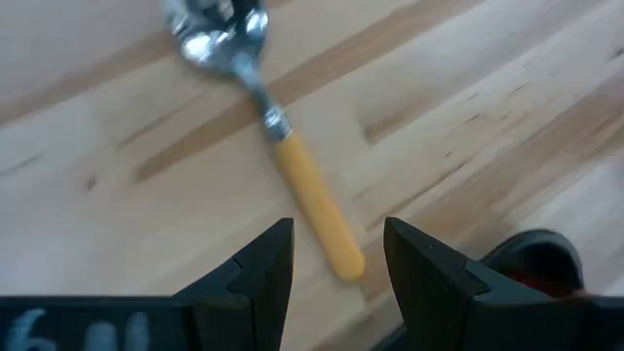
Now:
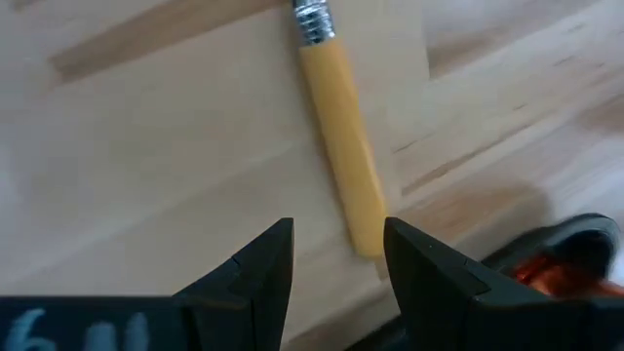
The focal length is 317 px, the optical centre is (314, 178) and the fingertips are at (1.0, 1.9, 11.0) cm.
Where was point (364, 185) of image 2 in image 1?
[333, 227]
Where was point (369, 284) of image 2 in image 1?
[356, 306]
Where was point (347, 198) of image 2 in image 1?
[323, 236]
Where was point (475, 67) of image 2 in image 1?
[403, 132]
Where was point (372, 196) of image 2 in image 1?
[342, 235]
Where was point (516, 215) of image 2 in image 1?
[477, 237]
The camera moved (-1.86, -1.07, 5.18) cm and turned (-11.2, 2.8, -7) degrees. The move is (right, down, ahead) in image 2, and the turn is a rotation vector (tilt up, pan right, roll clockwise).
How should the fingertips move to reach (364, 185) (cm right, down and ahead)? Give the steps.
Same point in image 1: (333, 227)
Lens distortion: small
Corrected for the turn = (333, 227) rotated by (11.2, -2.8, 7) degrees = (315, 166)
Parallax in x = 315 - 364 = -49 px
Pixels from centre = 315 - 314 = 1 px
Depth = (focal length * move right - pixels from centre * move ahead) / parallax = (317 * (-1.86) - 1 * 5.18) / (-49) = (-589.62 - 5.18) / (-49) = -594.8 / (-49) = 12.1 cm
Right of the camera = (x - centre x) * depth / focal length = (364 - 314) * 12.1 / 317 = 1.9 cm
Down from the camera = (y - centre y) * depth / focal length = (185 - 178) * 12.1 / 317 = 0.3 cm
Offset = (right, down, depth) - fingertips = (1.9, 0.3, 12.1) - (1.0, 1.9, 11.0) = (0.9, -1.6, 1.1) cm
Between the fingers? no
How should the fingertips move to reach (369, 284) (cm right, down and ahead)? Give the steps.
Same point in image 1: (356, 306)
Lens distortion: small
Corrected for the turn = (356, 306) rotated by (11.2, -2.8, 7) degrees = (327, 241)
Parallax in y = 241 - 284 = -43 px
Pixels from centre = 241 - 178 = 63 px
Depth = (focal length * move down - pixels from centre * move ahead) / parallax = (317 * (-1.07) - 63 * 5.18) / (-43) = (-339.19 - 326.34) / (-43) = -665.53 / (-43) = 15.5 cm
Right of the camera = (x - centre x) * depth / focal length = (369 - 314) * 15.5 / 317 = 2.7 cm
Down from the camera = (y - centre y) * depth / focal length = (284 - 178) * 15.5 / 317 = 5.2 cm
Offset = (right, down, depth) - fingertips = (2.7, 5.2, 15.5) - (1.0, 1.9, 11.0) = (1.7, 3.3, 4.5) cm
Between the fingers? no
